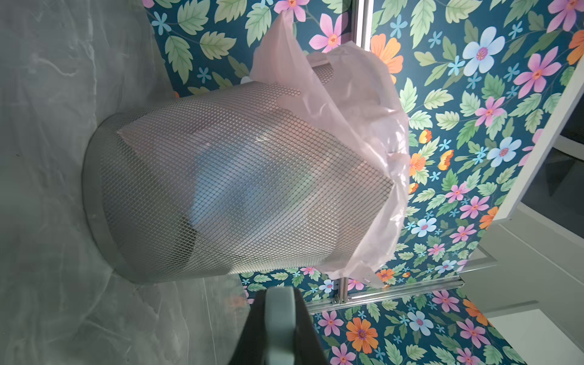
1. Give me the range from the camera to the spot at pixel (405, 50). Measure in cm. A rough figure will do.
45 cm.
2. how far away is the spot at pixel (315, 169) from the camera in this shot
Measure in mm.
177 mm.
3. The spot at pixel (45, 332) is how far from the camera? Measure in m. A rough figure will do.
0.14 m.
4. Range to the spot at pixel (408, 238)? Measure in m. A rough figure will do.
0.76 m.
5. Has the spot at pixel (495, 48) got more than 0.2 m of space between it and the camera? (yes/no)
Yes.
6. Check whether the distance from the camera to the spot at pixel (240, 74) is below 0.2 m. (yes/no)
No.
